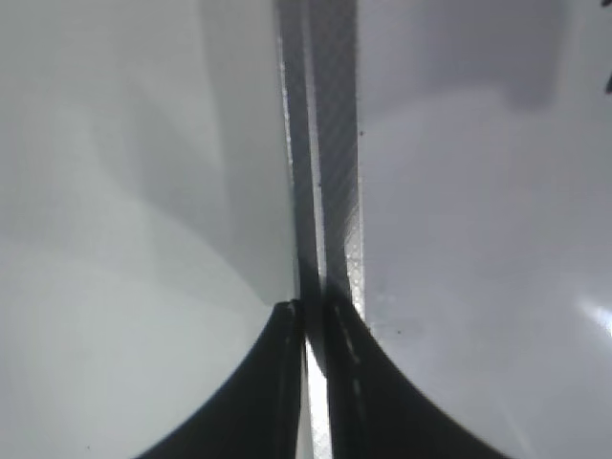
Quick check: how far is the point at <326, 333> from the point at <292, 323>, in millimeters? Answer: 11 mm
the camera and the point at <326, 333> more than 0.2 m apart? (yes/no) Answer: no
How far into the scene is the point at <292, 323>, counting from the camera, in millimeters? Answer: 102 mm
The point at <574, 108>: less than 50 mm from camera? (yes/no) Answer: no
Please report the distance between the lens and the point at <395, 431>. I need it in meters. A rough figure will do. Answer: 0.07 m
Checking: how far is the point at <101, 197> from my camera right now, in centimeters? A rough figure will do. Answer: 12 cm
